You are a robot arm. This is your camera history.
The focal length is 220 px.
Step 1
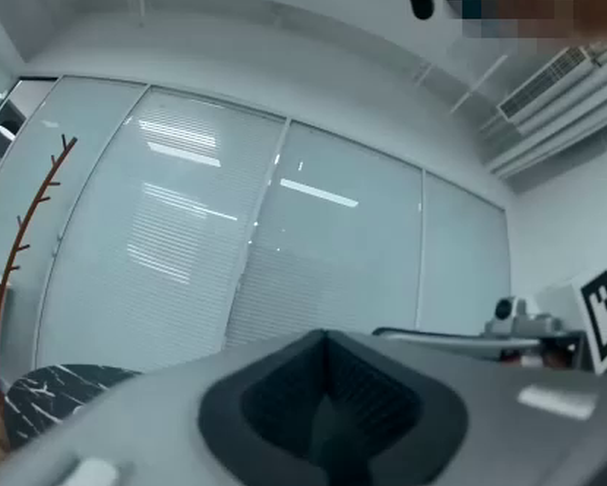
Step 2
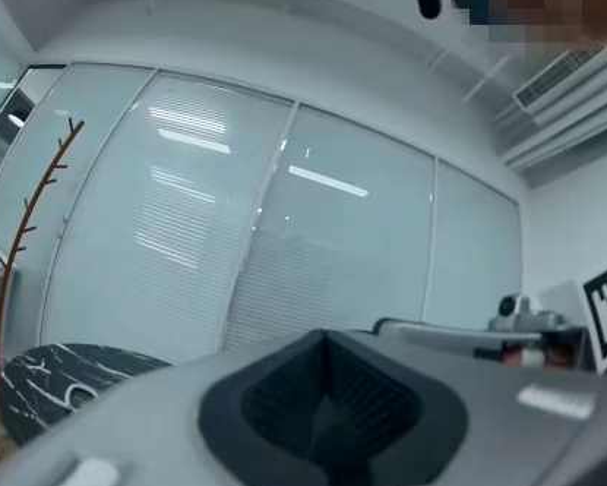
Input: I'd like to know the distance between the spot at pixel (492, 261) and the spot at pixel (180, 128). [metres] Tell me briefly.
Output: My estimate is 2.41 m.
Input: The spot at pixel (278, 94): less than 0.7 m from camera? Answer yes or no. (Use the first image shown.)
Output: no
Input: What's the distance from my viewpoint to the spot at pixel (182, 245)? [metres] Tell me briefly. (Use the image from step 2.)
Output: It's 1.09 m away.
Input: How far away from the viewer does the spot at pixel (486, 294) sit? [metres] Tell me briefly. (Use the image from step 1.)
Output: Depth: 1.45 m.
